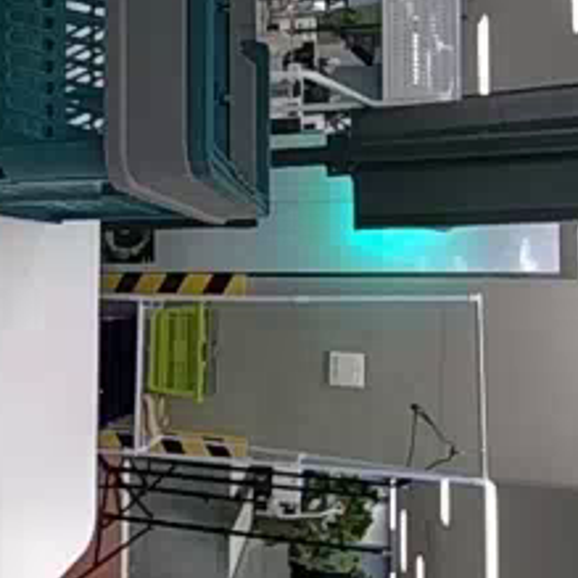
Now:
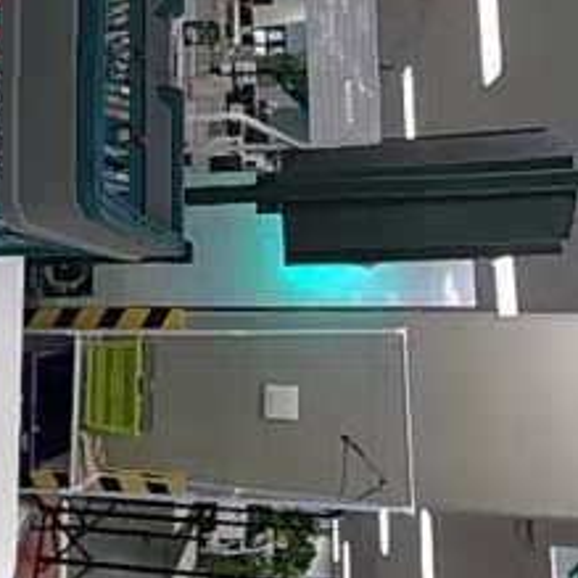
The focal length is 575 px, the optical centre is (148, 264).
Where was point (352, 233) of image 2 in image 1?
[428, 195]
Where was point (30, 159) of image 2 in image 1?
[139, 118]
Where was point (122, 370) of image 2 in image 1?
[185, 336]
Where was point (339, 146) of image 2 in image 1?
[412, 103]
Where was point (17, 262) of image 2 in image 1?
[94, 226]
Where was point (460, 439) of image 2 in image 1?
[537, 410]
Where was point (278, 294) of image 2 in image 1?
[342, 259]
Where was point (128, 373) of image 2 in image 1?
[191, 339]
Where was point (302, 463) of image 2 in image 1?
[366, 430]
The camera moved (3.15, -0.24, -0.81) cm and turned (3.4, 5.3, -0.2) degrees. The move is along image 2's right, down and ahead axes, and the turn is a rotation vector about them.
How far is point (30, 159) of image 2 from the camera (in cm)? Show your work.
Match in image 1: (139, 118)
Lens distortion: small
Corrected for the turn = (139, 118) rotated by (-3.4, -5.3, 0.2) degrees = (86, 153)
Shift in x = 86 - 30 = 56 px
Pixels from centre = 86 - 148 = -62 px
Depth = (focal length × move right - pixels from centre × move ahead) / shift = (575 × 3.15 - (-62) × (-0.81)) / 56 = (1811.25 - 50.22) / 56 = 1761.03 / 56 = 31.4 cm
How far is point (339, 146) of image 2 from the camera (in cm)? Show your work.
Match in image 1: (412, 103)
Lens distortion: small
Corrected for the turn = (412, 103) rotated by (-3.4, -5.3, 0.2) degrees = (347, 145)
Shift in x = 347 - 339 = 8 px, too small to triangulate
Depth by eye ≈ 161.8 cm
